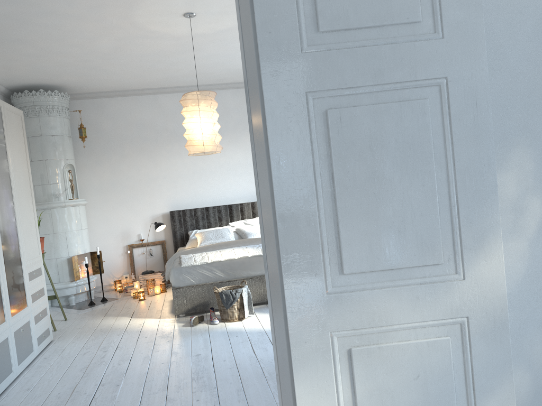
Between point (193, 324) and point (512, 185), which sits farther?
point (193, 324)

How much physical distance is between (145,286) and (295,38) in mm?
5571

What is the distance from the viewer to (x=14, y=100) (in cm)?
587

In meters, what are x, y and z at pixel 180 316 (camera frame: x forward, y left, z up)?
(4.84, 0.93, -1.09)

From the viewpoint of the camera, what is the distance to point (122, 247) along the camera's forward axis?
22.2ft

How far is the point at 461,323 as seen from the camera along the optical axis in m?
1.42

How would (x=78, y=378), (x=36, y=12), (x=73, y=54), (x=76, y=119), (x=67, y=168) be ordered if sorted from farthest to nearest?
(x=76, y=119)
(x=67, y=168)
(x=73, y=54)
(x=36, y=12)
(x=78, y=378)

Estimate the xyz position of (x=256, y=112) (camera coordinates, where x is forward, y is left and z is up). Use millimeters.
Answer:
(1532, 46, 325)

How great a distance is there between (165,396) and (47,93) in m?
4.49

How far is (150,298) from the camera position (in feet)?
19.3

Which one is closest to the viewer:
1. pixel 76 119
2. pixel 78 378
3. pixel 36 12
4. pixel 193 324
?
pixel 78 378

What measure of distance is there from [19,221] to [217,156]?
3.41 metres

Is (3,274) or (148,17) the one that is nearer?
(3,274)

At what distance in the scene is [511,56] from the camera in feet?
5.20

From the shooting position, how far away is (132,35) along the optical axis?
4493 mm

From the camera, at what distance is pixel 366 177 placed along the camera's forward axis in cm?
139

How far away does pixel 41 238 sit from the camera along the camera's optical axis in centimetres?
512

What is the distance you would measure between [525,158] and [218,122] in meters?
5.72

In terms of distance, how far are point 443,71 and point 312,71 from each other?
0.38m

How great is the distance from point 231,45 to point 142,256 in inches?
131

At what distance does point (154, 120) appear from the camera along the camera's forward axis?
6.80 m

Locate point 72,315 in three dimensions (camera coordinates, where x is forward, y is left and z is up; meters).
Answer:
(5.42, 2.30, -1.21)
